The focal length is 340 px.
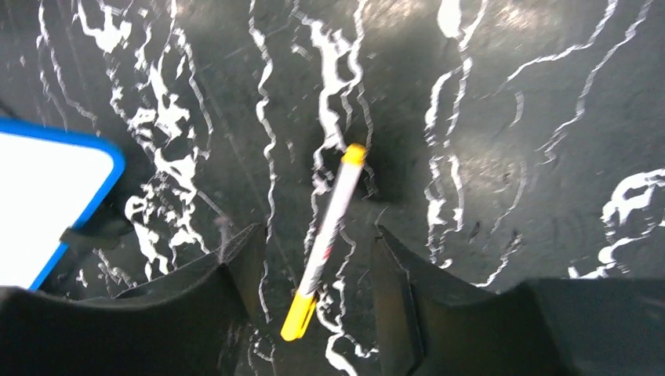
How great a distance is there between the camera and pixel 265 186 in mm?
204

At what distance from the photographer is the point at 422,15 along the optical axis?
0.152 m

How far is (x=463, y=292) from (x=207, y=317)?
0.055 meters

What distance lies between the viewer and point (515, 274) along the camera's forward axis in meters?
0.192

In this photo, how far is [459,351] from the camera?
0.057 m

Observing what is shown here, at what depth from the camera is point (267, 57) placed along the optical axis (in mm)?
174

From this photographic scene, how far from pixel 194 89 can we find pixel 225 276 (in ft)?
0.452

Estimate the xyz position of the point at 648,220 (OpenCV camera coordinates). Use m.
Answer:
(0.156, 0.014, 0.166)

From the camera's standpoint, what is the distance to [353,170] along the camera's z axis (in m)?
0.179

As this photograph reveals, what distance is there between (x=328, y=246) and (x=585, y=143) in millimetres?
139

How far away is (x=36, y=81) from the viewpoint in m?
0.209

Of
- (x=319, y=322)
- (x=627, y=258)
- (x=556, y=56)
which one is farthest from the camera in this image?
(x=319, y=322)

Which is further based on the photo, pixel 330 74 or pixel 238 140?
pixel 238 140

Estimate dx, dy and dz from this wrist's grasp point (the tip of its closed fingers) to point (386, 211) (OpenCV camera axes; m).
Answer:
(0.038, -0.006, 0.044)

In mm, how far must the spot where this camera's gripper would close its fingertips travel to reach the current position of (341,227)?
55

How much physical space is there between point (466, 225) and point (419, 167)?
1.69 inches

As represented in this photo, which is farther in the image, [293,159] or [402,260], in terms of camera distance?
[293,159]

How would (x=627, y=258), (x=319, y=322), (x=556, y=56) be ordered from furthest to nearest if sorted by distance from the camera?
(x=319, y=322)
(x=627, y=258)
(x=556, y=56)

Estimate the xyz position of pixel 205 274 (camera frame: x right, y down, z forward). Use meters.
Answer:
(-0.032, 0.021, 0.086)

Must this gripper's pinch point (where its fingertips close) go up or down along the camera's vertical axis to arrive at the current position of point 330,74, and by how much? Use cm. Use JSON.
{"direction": "up", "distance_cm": 7.7}

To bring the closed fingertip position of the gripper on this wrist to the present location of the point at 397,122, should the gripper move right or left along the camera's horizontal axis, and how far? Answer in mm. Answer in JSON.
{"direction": "right", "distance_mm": 40}

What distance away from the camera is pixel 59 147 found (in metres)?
0.162

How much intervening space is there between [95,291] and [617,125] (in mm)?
365

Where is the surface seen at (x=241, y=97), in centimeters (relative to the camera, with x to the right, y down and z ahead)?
(-5.0, -5.1, 18.5)

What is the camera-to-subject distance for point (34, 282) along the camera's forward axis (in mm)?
248

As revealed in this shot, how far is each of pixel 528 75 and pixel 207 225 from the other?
201mm
